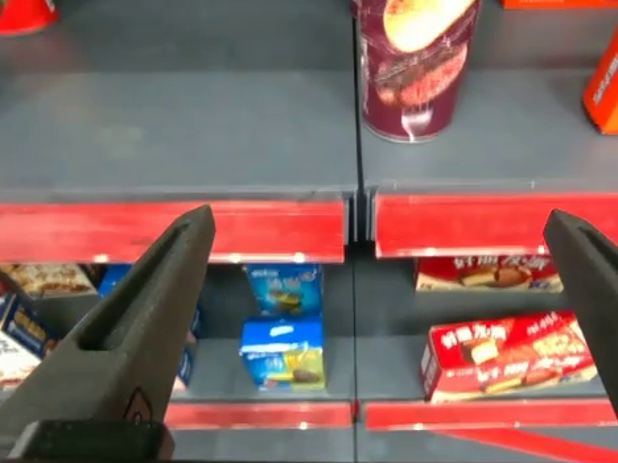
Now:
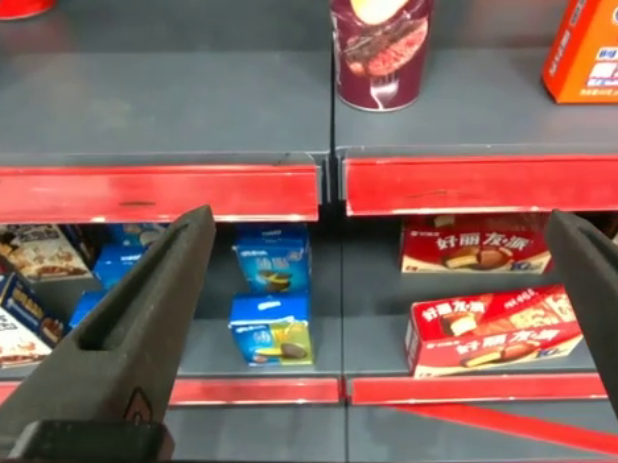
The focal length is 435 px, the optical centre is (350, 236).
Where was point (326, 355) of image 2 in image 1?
[339, 377]
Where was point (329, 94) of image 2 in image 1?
[354, 120]
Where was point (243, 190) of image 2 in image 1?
[264, 230]
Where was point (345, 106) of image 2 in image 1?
[372, 135]
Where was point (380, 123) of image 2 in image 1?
[410, 153]
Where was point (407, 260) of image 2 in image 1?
[421, 278]
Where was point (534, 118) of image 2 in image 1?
[577, 150]
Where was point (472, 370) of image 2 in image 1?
[491, 395]
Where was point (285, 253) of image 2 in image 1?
[297, 274]
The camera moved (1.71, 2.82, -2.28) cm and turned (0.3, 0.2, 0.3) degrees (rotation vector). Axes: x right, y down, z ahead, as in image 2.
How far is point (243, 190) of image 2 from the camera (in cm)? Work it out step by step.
In image 1: (264, 230)
Lens distortion: small
Corrected for the turn = (264, 230) rotated by (-0.3, -0.2, -0.3) degrees = (262, 233)
Disparity in y = 233 − 190 = 43 px
Pixels from centre = 233 − 236 = -3 px
Depth = (focal length × move down − pixels from centre × move ahead) / disparity = (435 × 2.82 − (-3) × (-2.28)) / 43 = (1226.7 − 6.84) / 43 = 1219.86 / 43 = 28.4 cm
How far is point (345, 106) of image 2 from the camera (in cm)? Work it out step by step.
In image 1: (372, 135)
Lens distortion: small
Corrected for the turn = (372, 135) rotated by (-0.3, -0.2, -0.3) degrees = (370, 137)
Disparity in y = 137 − 106 = 31 px
Pixels from centre = 137 − 236 = -99 px
Depth = (focal length × move down − pixels from centre × move ahead) / disparity = (435 × 2.82 − (-99) × (-2.28)) / 31 = (1226.7 − 225.72) / 31 = 1000.98 / 31 = 32.3 cm
